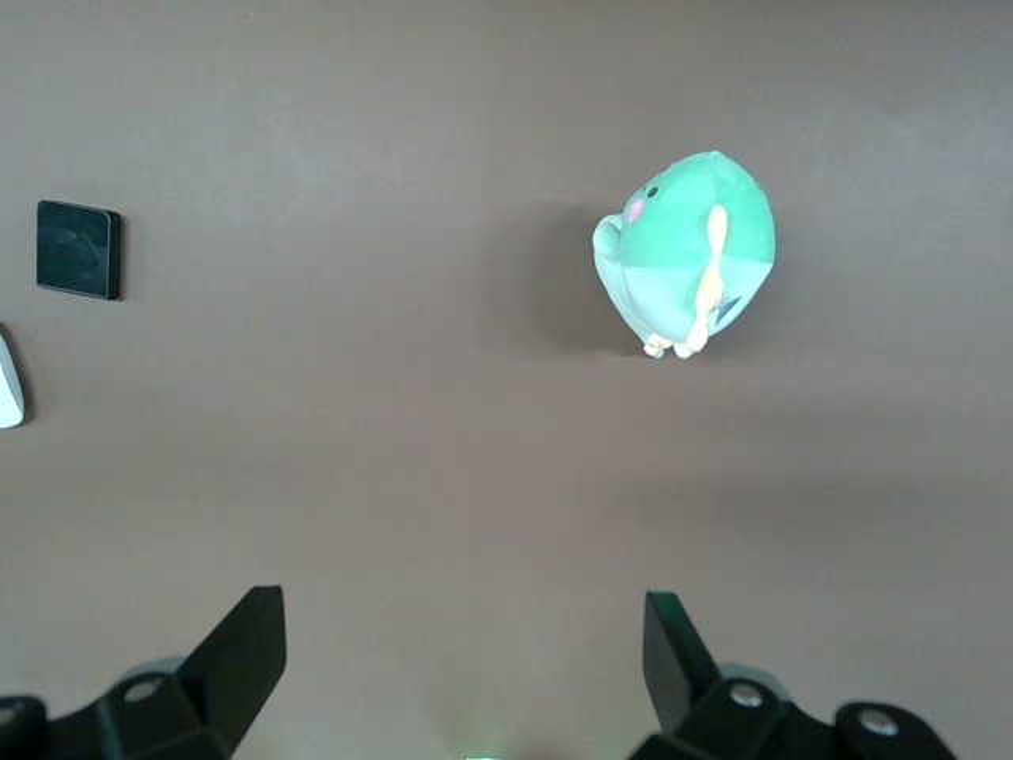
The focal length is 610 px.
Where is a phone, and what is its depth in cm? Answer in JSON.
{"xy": [78, 247], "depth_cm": 58.1}
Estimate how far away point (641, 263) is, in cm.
41.4
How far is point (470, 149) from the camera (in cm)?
55.6
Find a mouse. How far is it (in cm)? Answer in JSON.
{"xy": [8, 382], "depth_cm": 61.6}
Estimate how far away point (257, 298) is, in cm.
59.6
